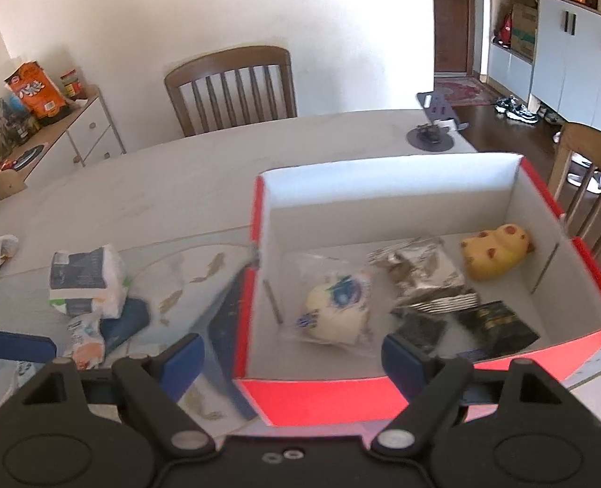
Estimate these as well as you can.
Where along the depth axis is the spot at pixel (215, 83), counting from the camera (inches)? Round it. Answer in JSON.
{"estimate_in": 46}
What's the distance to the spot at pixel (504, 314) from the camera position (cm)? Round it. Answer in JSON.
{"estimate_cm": 27}
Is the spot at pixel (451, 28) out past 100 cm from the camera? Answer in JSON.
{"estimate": true}
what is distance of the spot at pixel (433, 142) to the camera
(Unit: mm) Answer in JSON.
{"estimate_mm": 534}
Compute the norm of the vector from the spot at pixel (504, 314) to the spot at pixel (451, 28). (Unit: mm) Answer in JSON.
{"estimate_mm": 3043}
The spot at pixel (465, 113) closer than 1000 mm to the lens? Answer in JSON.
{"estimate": false}
